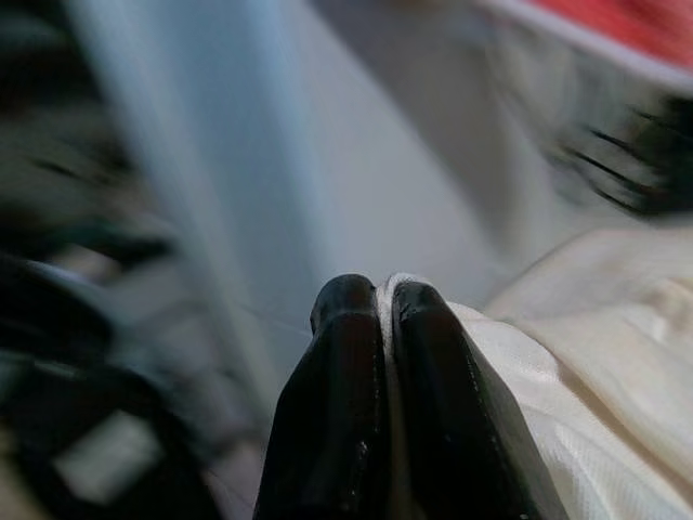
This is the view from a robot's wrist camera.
camera-to-pixel x=329, y=21 distance (m): 0.262
pixel x=290, y=61 distance from viewpoint (m): 0.249
farther object (pixel x=140, y=21 | pixel x=251, y=30): pixel x=140, y=21
